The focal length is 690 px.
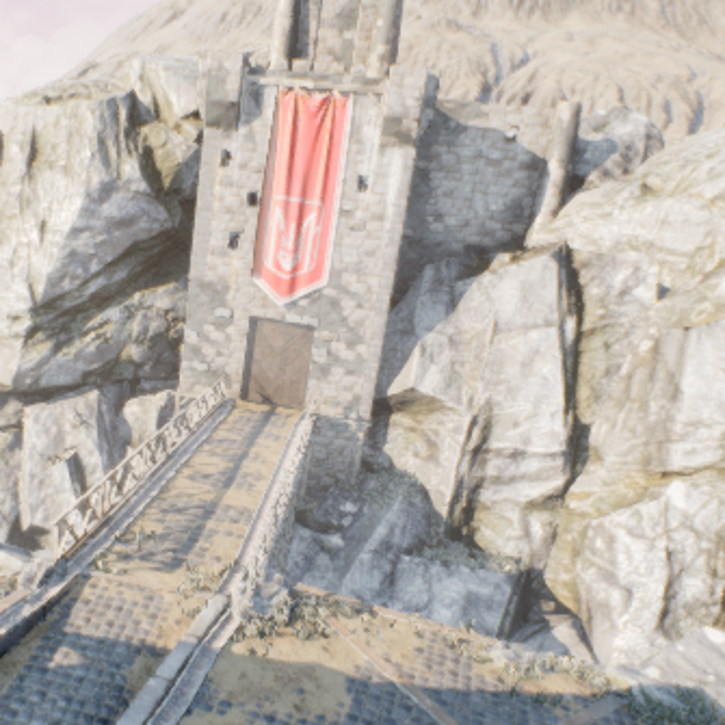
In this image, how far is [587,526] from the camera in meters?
26.6

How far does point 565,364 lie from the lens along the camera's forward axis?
97.8ft

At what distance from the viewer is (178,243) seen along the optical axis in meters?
33.1

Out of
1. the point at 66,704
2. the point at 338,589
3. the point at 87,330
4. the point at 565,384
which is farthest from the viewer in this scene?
the point at 87,330

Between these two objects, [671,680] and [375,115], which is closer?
[671,680]

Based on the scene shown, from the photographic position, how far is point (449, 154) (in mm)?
33232

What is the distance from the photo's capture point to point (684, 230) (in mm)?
29609

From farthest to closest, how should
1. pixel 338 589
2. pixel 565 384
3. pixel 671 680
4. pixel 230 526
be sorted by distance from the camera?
pixel 565 384, pixel 338 589, pixel 230 526, pixel 671 680

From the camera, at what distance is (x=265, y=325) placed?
31594mm

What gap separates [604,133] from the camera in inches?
1379

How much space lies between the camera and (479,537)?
1144 inches

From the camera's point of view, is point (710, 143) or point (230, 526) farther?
point (710, 143)

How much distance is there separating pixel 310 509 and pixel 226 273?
38.2 feet

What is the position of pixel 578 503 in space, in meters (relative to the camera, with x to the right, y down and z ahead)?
(7.86, 5.40, 27.79)

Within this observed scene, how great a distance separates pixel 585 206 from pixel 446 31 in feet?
169

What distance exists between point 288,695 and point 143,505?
26.4ft

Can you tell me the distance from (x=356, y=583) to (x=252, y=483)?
880cm

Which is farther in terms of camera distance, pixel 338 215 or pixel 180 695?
pixel 338 215

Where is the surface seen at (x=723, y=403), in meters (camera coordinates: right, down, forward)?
(11.25, 1.44, 24.79)

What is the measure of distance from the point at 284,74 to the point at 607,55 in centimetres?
5369

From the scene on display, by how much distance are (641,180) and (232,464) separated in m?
21.0

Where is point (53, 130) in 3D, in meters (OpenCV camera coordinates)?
(-15.20, -11.35, 32.54)

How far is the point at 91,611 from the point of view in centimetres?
1303
